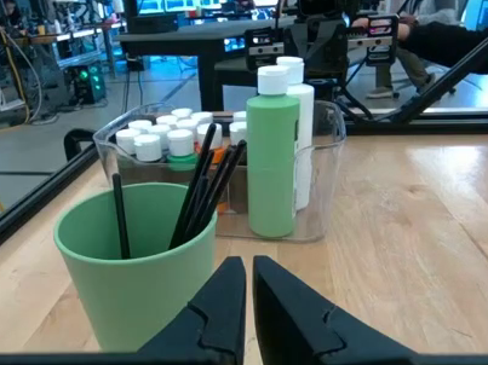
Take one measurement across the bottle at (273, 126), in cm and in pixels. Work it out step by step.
Physical size: about 16.4 cm
Opposite edges: (273, 65), (273, 237)
Size in pixels = 237 - 65 = 172 px
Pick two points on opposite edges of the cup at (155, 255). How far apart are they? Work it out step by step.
Physical size: about 7.5 cm
Opposite edges: (78, 288), (215, 230)
Size in pixels = sqrt((215 - 78)^2 + (288 - 230)^2) = 149 px
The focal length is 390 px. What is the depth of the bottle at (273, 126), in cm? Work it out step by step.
Distance = focal length * physical size / size in pixels = 390 * 16.4 / 172 = 37.2 cm
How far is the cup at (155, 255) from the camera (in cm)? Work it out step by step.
Distance = focal length * physical size / size in pixels = 390 * 7.5 / 149 = 19.6 cm
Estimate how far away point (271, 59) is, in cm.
51.1
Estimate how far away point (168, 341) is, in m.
0.06
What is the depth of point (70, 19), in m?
4.47
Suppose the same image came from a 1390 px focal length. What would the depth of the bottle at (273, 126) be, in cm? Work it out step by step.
Distance = focal length * physical size / size in pixels = 1390 * 16.4 / 172 = 132.5 cm
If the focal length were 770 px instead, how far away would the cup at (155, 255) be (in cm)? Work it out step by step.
Distance = focal length * physical size / size in pixels = 770 * 7.5 / 149 = 38.8 cm
